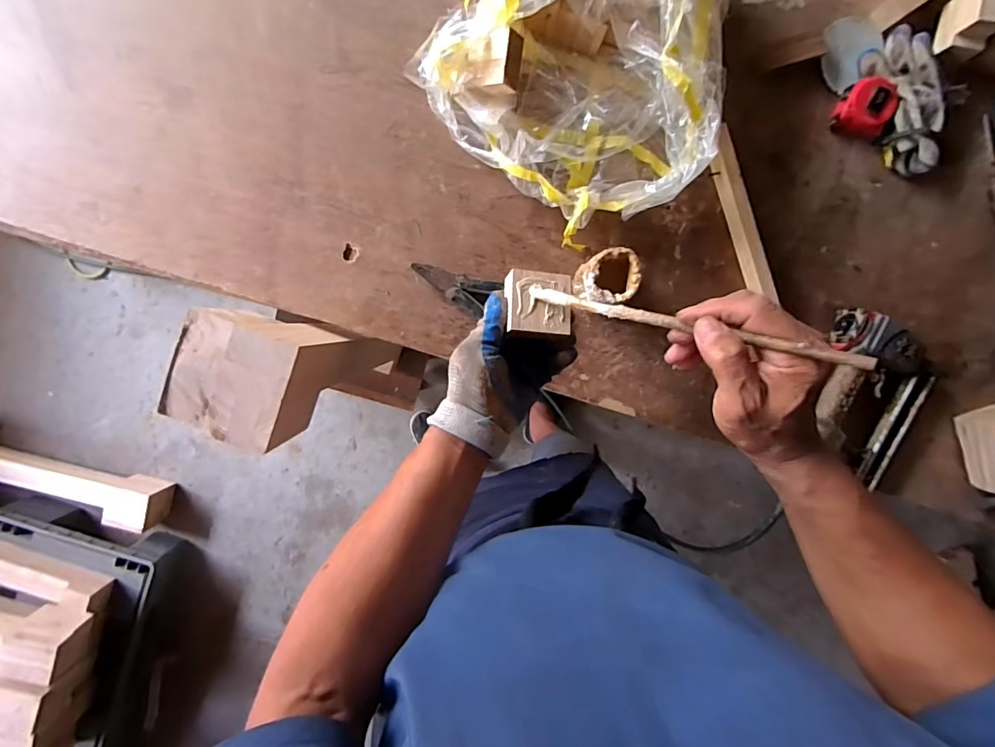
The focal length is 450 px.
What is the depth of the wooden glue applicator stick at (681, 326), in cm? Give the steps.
Edges: (528, 294), (876, 366)
Actual span ≈ 27.5 cm
Span in the image = √((876 - 528)² + (366 - 294)²) = 355 px
Depth = focal length · actual span / span in the image = 450 · 27.5 / 355 = 34.9 cm
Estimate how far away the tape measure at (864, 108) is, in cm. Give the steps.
Edges: (833, 109), (897, 109)
Actual span ≈ 8.2 cm
Span in the image = 897 - 833 = 64 px
Depth = focal length · actual span / span in the image = 450 · 8.2 / 64 = 57.7 cm
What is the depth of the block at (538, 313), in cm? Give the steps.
Edges: (537, 271), (537, 338)
Actual span ≈ 6.6 cm
Span in the image = 338 - 271 = 67 px
Depth = focal length · actual span / span in the image = 450 · 6.6 / 67 = 44.3 cm
